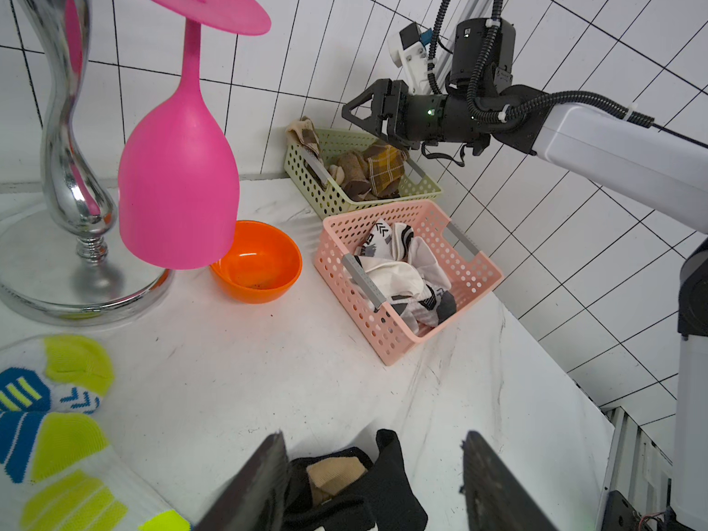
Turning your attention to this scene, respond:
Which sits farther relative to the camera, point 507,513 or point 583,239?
point 583,239

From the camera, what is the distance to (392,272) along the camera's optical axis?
18.07 inches

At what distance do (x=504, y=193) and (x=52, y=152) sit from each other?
0.708 m

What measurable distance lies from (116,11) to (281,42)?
20.3cm

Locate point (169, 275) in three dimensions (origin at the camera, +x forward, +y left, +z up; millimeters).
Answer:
(366, 213, -12)

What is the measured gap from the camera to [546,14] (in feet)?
1.830

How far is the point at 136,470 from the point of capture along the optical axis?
257 mm

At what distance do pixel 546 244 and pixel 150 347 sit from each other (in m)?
0.690

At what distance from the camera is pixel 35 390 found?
0.849 feet

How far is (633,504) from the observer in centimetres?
45.0

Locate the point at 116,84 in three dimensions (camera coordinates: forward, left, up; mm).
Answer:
(397, 294, 210)

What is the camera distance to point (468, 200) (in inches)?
28.82

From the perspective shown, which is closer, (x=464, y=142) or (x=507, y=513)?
(x=507, y=513)

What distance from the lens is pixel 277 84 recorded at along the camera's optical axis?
51.8cm

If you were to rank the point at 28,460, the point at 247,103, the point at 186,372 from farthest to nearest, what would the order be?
the point at 247,103 > the point at 186,372 > the point at 28,460

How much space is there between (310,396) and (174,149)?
0.268 metres

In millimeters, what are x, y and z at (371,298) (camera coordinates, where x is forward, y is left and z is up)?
(390, -24, -40)

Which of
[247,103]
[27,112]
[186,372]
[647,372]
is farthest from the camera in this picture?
[647,372]

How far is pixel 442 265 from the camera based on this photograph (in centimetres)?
62.4

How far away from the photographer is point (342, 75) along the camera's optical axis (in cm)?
57.8

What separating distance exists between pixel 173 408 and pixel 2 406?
0.114m

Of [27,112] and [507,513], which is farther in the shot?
[27,112]

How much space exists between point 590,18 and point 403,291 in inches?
21.45
